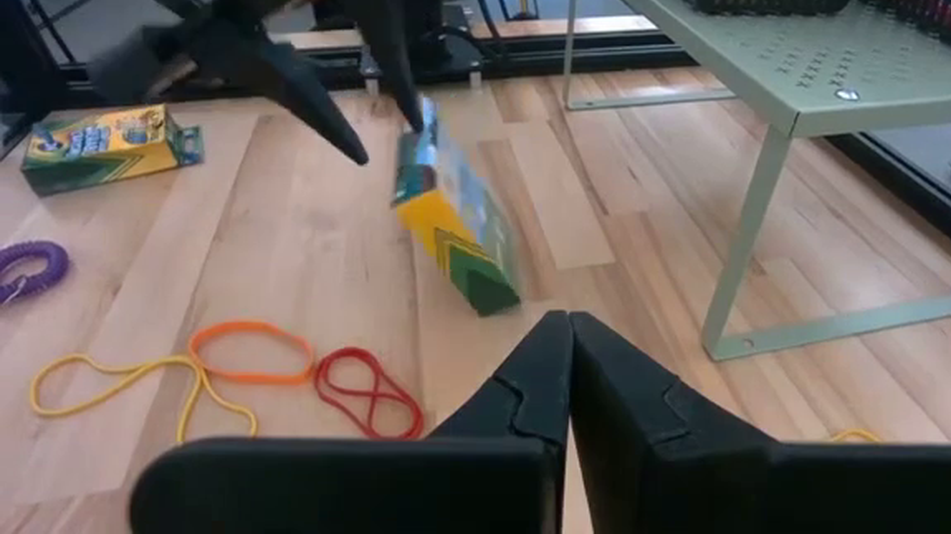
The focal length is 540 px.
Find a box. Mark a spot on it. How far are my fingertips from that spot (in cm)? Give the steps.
Where the fingertips would meet: pixel (576, 331), depth ≈ 10.9 cm
Box: pixel (447, 209), depth ≈ 26.6 cm
Ahead = object depth − fingertip depth = 26.6 − 10.9 = 15.7 cm
Right of the fingertips ≈ -4.9 cm
Down from the fingertips ≈ -3.4 cm
Distance = √(ahead² + right² + down²) = √(15.7² + (-4.9)² + (-3.4)²) = 16.8 cm
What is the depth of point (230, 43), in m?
0.230
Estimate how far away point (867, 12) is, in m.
0.309
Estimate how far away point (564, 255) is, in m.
0.369
